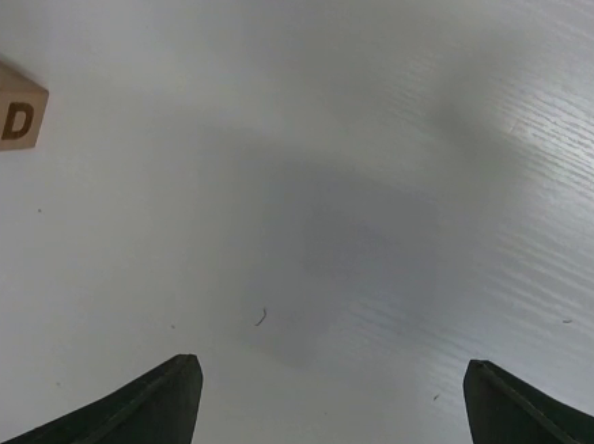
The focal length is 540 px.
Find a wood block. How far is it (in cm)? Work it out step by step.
Pixel: (21, 103)
Opposite edges: (10, 149), (11, 69)
Span in the image = √((11 − 10)² + (149 − 69)²) = 80 px
Real span ≈ 3.6 cm
Distance = focal length × real span / span in the image = 540 × 3.6 / 80 = 24.3 cm
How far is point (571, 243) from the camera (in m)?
0.215
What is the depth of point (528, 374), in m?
0.237
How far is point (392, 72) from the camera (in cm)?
21.0
